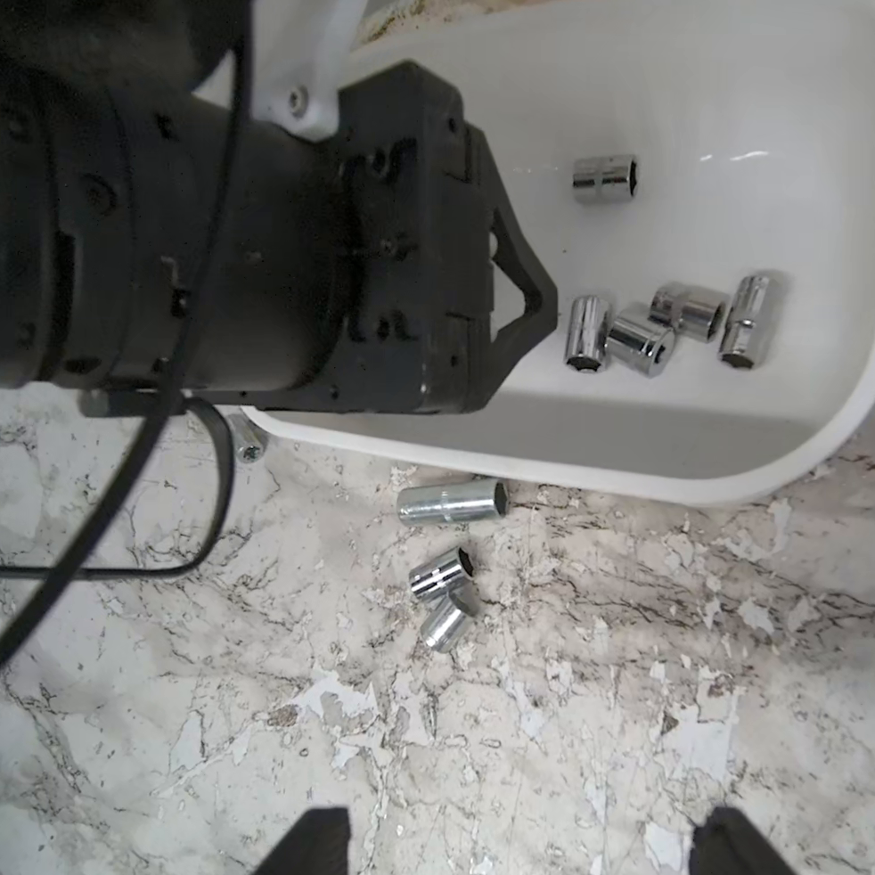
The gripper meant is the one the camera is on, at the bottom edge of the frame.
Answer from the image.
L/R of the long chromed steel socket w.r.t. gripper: left
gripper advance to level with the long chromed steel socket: 17.2 cm
